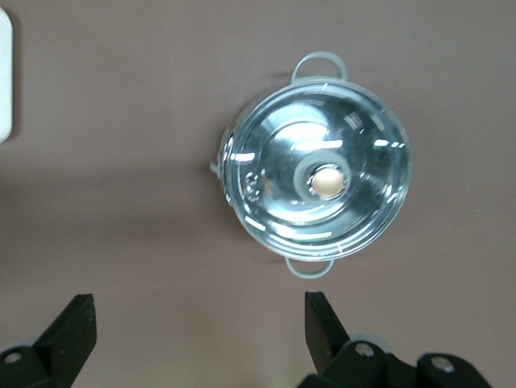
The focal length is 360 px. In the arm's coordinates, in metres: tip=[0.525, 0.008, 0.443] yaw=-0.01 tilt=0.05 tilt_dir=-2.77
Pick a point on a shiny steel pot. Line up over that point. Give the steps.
Shiny steel pot: pixel (312, 168)
Going straight down, the gripper lands at: (224, 180)
Gap right in the image ≈ 0.108 m
Gap up in the image ≈ 0.023 m
Image right, in the arm's axes = (cos(yaw), sin(yaw)) = (cos(-0.01), sin(-0.01)) = (1.000, -0.010)
Image up, in the arm's axes = (-sin(yaw), cos(yaw)) = (0.010, 1.000)
Move = gap right × image right + gap up × image up = 0.108 × (1.000, -0.010) + 0.023 × (0.010, 1.000) = (0.108, 0.022) m
Target = tip + move = (0.525, 0.008) + (0.108, 0.022) = (0.633, 0.030) m
Length of the move = √(0.108² + 0.022²) = 0.110 m
Lined up already (within 0.02 m)? 0.110 ≥ 0.02, so no
